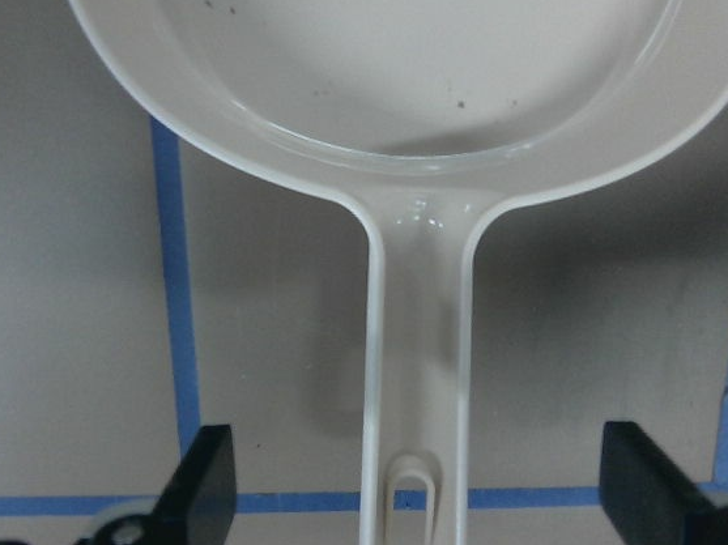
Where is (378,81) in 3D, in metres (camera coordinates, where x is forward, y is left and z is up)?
(0.229, -0.005, 0.071)

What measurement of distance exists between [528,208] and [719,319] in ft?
0.33

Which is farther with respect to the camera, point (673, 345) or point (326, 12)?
point (673, 345)

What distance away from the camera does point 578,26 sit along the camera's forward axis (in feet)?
0.74

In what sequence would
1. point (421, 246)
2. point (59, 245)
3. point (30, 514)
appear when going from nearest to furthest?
1. point (421, 246)
2. point (59, 245)
3. point (30, 514)

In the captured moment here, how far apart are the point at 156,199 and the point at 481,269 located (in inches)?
5.28

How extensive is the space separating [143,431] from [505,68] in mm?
210

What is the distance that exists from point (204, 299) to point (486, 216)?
0.426ft

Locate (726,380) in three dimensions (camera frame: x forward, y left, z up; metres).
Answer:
(0.268, -0.161, -0.048)

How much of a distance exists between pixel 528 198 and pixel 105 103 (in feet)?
0.54

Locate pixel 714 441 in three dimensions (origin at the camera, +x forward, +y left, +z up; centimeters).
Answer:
(27.4, -15.9, -7.7)

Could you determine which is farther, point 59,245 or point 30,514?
point 30,514

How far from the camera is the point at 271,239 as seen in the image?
24.8 cm

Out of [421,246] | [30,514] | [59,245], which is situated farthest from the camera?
[30,514]

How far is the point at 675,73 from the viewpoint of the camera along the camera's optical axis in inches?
7.98

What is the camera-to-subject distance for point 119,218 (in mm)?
244

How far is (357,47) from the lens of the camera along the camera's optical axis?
0.742ft

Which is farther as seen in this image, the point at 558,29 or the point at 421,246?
the point at 558,29

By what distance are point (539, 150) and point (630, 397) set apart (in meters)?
0.13

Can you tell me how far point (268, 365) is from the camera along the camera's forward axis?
0.849 feet

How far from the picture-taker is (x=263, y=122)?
229 mm

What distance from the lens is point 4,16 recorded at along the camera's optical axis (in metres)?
0.23

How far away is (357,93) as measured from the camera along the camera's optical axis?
22.9cm
